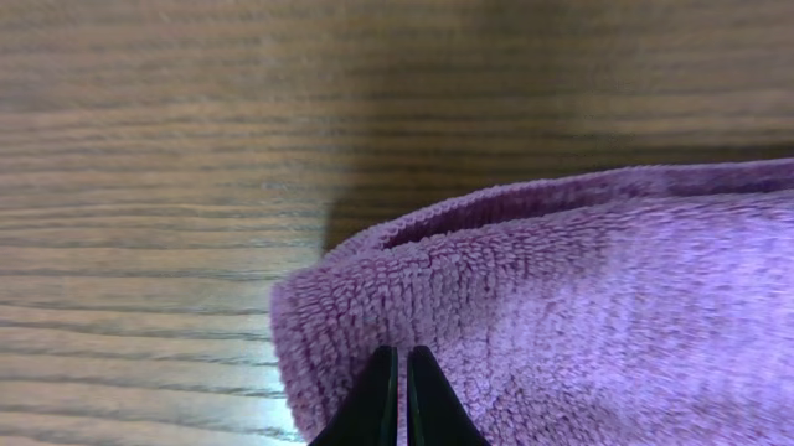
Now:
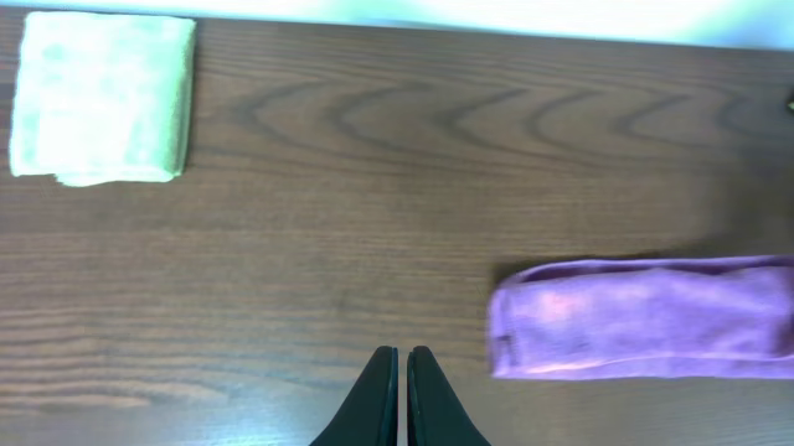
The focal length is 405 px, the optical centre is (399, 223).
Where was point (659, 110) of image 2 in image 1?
out of view
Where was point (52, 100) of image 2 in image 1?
out of view
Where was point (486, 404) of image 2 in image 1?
out of view
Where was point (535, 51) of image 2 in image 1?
out of view
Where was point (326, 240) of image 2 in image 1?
[291, 131]
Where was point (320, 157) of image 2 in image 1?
out of view
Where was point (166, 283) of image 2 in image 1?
out of view
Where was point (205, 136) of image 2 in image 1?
out of view
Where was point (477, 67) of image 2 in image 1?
out of view
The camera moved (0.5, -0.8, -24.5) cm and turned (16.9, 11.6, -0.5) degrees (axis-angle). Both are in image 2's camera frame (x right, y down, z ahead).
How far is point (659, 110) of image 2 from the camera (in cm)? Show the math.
Same point in image 1: out of view, so can't triangulate
Depth by eye ≈ 45.3 cm
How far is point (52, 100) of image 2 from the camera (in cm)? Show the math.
Same point in image 1: out of view, so can't triangulate
Depth by eye ≈ 31.5 cm
